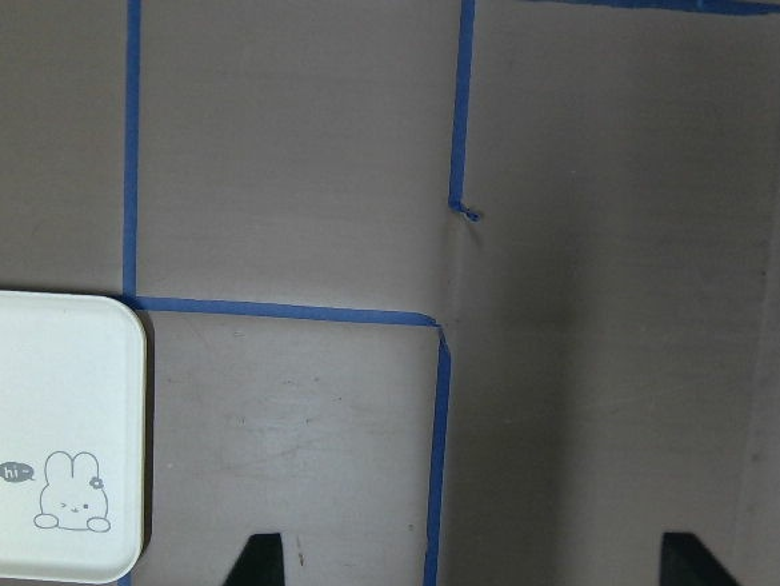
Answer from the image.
- lateral delta fingertips to the bunny drawing at (72,499)
- 294 mm to the left
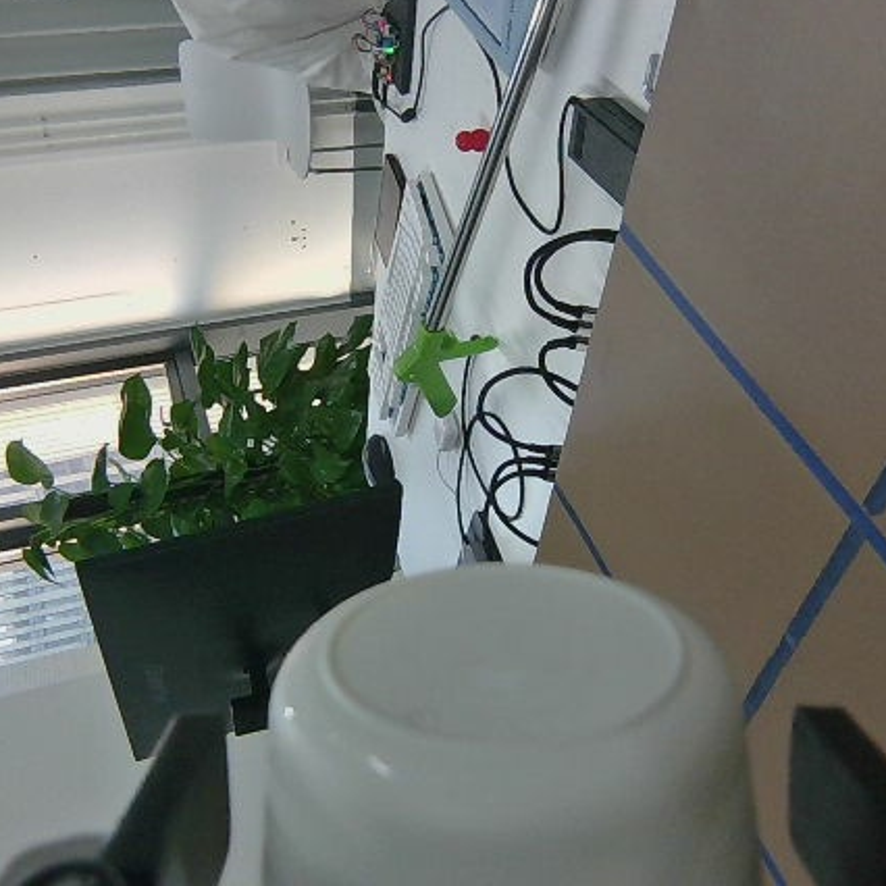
- lateral delta fingertips to the white cup at (483,724)
- 5 mm to the left
